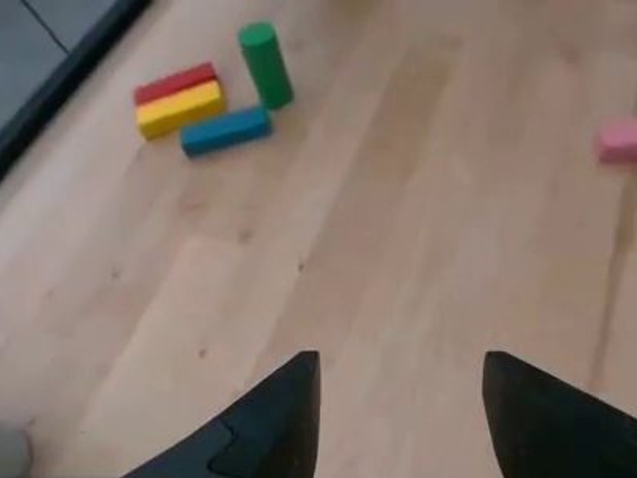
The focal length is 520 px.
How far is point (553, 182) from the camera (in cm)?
34.7
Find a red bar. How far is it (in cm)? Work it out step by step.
Pixel: (189, 78)
Edge pixels: (133, 97), (212, 69)
Apparent size = sqrt((212 - 133)**2 + (97 - 69)**2) = 84 px
True size ~ 7.4 cm
Distance = focal length * true size / apparent size = 520 * 7.4 / 84 = 45.8 cm
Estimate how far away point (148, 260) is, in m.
0.37
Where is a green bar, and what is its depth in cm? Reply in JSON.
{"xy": [259, 41], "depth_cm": 38.3}
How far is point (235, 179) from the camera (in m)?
0.40
